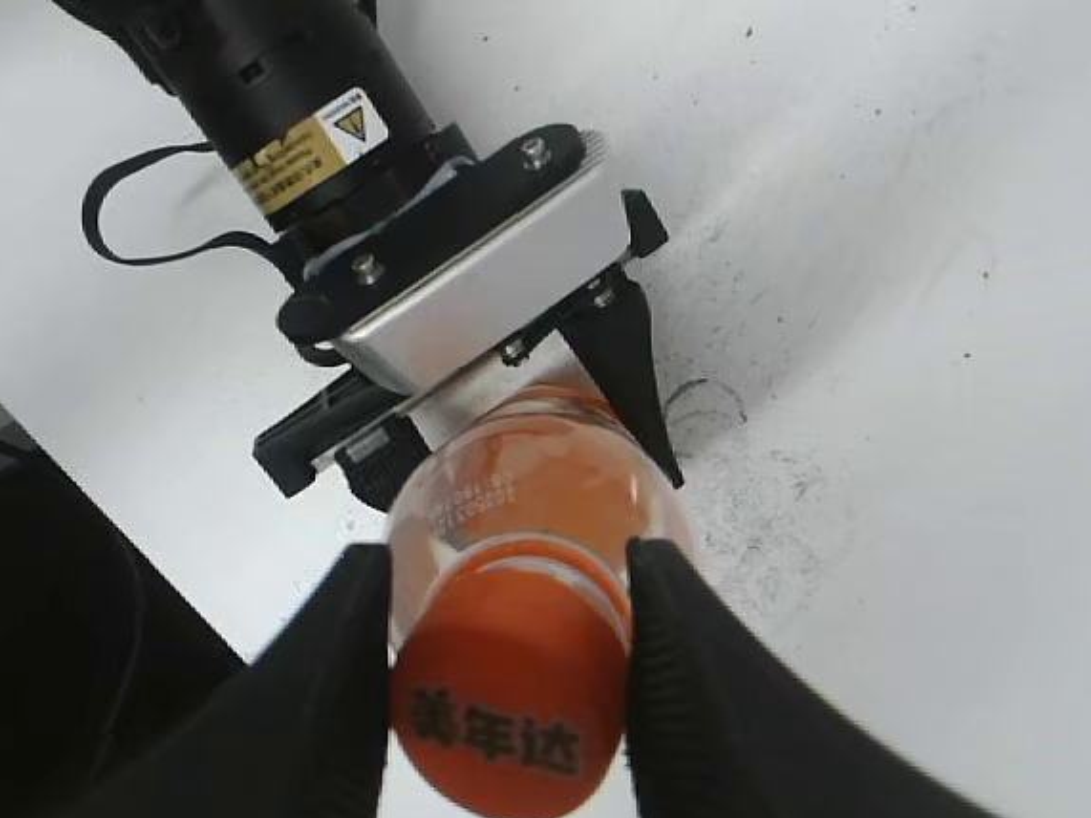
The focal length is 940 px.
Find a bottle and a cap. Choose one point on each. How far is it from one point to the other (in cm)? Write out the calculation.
Bottle: pixel (514, 520), depth ~ 13.9 cm
Cap: pixel (511, 669), depth ~ 10.5 cm
Offset across the image ~ 1.3 cm
Depth offset = 13.9 - 10.5 = 3.4 cm
Straight-line distance = sqrt(offset across the image**2 + depth offset**2) = sqrt(1.3**2 + 3.4**2) = 3.6 cm
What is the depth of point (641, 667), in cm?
10.4
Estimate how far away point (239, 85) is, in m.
0.237
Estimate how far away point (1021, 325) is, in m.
0.330
